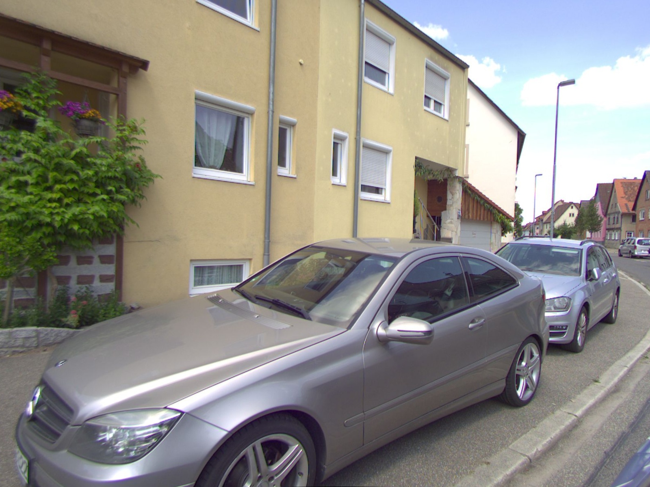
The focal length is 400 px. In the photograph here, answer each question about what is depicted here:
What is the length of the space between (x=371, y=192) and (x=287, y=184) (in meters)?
2.88

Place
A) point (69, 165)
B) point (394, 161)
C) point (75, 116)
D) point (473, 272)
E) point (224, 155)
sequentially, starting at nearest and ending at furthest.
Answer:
point (473, 272), point (69, 165), point (75, 116), point (224, 155), point (394, 161)

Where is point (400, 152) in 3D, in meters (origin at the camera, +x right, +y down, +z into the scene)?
(2.04, -2.34, 10.72)

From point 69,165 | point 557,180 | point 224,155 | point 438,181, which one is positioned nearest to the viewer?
point 69,165

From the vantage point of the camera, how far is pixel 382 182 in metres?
10.4

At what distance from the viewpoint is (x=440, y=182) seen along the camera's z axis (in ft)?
46.4

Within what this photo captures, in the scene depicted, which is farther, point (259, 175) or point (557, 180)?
point (557, 180)

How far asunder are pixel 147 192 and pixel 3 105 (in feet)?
6.34

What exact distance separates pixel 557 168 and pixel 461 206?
757 centimetres

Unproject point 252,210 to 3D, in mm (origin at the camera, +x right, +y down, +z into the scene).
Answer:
(-1333, -583, 7476)

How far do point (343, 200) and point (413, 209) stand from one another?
2.90 metres

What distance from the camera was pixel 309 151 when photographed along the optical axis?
838cm

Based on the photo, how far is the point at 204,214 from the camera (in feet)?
22.2

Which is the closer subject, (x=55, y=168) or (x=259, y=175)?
(x=55, y=168)

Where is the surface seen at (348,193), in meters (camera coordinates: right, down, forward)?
(0.55, -1.11, 9.31)

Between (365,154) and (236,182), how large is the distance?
12.6ft

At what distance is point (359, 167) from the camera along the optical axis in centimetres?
940

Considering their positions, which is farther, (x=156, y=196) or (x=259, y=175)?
(x=259, y=175)

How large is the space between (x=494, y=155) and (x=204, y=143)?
761 inches

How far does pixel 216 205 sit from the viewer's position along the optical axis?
695cm

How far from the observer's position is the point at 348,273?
3.93 meters

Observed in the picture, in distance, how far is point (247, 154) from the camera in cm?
752

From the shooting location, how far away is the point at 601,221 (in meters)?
68.4
